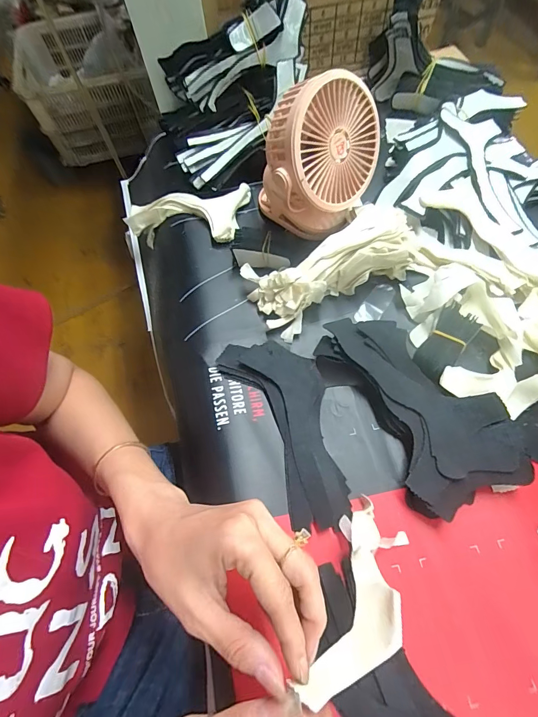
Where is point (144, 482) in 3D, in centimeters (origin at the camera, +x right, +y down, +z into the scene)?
(-9.2, 9.2, 27.6)

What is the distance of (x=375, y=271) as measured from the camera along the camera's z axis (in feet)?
1.437

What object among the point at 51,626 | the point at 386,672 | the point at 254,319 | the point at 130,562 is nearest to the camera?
the point at 51,626

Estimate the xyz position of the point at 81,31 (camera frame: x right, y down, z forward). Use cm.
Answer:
(-61.9, -107.7, 122.3)

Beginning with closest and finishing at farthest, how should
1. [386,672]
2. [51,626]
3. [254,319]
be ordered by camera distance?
[51,626] < [386,672] < [254,319]

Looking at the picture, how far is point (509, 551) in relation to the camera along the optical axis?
321 millimetres

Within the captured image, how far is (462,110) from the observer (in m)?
0.480

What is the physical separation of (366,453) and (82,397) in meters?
0.275

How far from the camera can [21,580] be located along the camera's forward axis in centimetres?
22.1

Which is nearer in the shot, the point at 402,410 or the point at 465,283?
the point at 402,410

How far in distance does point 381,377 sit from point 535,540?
0.188 m

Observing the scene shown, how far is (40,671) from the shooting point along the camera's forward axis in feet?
0.772

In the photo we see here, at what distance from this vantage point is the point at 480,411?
1.147ft

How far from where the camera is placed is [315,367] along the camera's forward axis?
39.5cm

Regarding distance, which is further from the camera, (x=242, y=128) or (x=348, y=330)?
(x=242, y=128)

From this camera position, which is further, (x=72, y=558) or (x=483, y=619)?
(x=483, y=619)

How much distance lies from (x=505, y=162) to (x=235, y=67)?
0.376m

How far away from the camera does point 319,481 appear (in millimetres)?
343

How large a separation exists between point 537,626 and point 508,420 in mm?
164

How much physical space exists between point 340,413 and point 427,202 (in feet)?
0.907

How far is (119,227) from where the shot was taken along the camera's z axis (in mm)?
1358

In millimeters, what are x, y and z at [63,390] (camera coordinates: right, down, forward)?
(-188, 29, 340)

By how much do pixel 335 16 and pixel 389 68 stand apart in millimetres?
107
